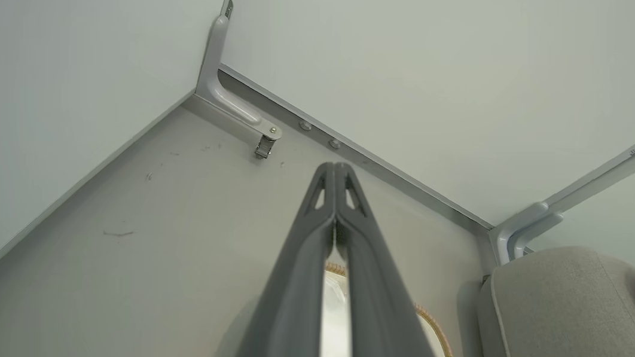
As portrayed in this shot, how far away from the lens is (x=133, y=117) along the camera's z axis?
1.430ft

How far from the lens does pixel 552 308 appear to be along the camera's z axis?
514 mm

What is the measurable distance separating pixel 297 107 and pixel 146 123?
1.174 ft

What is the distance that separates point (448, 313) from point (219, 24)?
79.3 cm

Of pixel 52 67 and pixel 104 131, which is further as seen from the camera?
pixel 104 131

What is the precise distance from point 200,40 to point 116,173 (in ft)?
0.914

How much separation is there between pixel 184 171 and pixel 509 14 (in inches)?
27.35

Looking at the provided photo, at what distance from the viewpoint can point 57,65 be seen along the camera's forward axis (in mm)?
251

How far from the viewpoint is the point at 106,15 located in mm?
270

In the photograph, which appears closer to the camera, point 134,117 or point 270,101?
point 134,117

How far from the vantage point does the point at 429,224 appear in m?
0.858

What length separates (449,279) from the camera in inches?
30.07

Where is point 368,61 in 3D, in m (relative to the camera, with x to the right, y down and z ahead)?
(0.113, -0.260, 0.621)

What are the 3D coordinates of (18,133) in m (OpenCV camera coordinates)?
(-0.272, -0.040, 0.256)

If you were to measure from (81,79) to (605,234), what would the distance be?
122.9cm

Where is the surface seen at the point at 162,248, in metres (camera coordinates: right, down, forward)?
(-0.252, 0.114, 0.488)

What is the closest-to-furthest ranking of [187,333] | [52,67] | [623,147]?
1. [52,67]
2. [187,333]
3. [623,147]

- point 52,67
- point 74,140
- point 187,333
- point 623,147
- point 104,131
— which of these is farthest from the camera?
point 623,147

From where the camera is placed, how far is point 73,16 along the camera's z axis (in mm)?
237

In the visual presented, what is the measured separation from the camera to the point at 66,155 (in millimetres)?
340

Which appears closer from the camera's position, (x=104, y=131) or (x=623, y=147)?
(x=104, y=131)

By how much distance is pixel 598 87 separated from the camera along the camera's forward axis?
0.552 meters

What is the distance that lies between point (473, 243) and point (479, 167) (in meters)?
0.293
